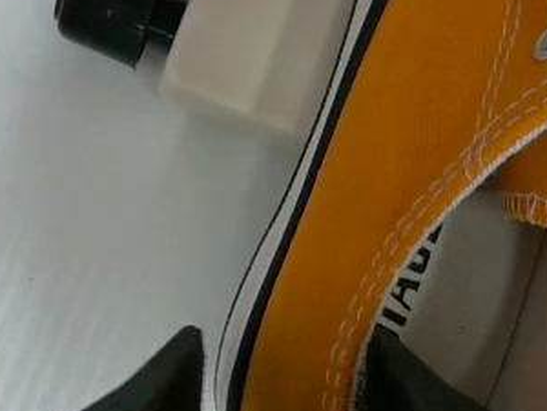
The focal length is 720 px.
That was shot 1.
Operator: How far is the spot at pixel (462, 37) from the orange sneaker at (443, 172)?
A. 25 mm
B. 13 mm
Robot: A
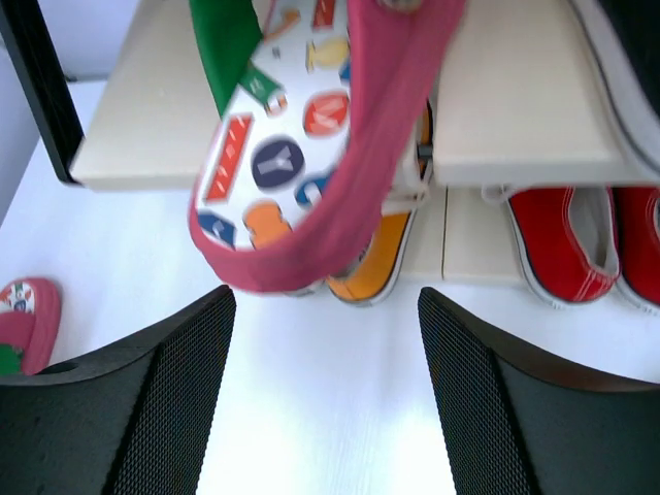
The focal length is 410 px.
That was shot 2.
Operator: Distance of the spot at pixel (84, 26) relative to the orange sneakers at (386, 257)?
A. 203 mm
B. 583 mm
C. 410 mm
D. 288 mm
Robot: B
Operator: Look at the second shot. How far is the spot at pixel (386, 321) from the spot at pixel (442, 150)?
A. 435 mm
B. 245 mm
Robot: B
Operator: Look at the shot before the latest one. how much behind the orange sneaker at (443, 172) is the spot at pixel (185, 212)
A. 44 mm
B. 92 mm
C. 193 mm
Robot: B
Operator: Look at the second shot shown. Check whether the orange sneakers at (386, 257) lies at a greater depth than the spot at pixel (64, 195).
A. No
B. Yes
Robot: A
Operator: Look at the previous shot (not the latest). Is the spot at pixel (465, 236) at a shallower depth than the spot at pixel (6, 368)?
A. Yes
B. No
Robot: A
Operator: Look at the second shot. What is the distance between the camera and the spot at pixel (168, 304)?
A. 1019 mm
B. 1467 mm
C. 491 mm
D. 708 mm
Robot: C
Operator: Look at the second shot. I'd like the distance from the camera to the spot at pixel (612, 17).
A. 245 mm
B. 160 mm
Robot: B
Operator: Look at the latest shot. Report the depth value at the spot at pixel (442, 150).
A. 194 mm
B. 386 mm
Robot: A
